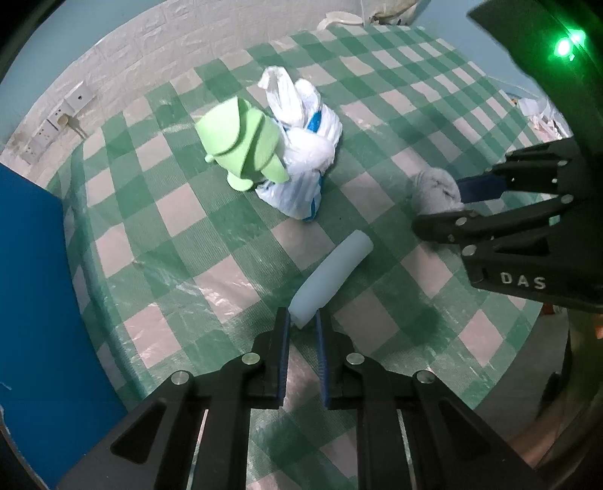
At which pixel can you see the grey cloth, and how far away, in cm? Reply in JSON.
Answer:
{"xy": [435, 188], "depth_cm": 12.6}

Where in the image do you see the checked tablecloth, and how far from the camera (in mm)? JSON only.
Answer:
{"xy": [181, 241], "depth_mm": 141}

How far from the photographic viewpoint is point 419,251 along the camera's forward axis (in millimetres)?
151

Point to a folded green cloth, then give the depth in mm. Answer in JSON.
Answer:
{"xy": [245, 143], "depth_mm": 102}

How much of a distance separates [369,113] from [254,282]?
183 millimetres

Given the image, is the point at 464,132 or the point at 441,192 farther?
the point at 464,132

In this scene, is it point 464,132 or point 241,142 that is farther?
point 464,132

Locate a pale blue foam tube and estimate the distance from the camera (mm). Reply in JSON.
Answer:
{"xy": [334, 271], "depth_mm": 124}

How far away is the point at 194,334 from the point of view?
0.125 meters

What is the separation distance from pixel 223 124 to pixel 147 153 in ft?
0.381

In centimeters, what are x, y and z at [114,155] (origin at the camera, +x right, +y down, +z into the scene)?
(-17.1, -9.0, 14.7)

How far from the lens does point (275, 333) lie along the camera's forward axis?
97mm

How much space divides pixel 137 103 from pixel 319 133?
0.639 feet

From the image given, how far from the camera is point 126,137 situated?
0.152 metres

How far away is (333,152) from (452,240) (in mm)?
92

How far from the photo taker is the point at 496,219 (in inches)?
2.97

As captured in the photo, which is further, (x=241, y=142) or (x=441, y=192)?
(x=441, y=192)

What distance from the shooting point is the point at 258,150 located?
113 millimetres

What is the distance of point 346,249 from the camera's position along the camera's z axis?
13.0 centimetres

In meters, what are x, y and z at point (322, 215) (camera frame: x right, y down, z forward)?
(0.015, -0.027, 0.157)

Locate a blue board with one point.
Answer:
(34, 301)

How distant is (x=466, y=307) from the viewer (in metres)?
0.133
